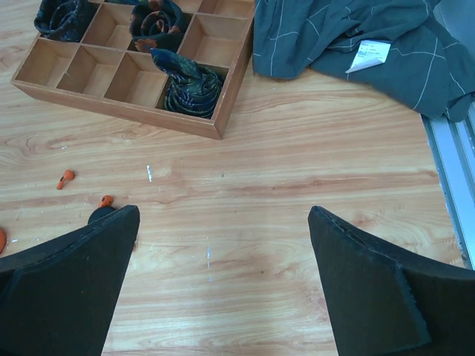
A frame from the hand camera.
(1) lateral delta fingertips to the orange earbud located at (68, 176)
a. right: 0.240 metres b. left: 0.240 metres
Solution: b.
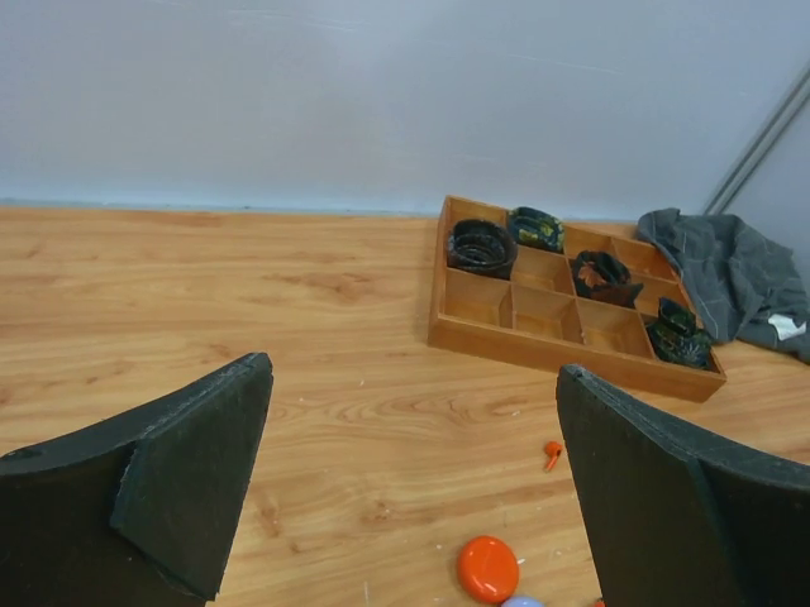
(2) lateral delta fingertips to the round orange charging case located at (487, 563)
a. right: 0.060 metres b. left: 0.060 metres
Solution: a.
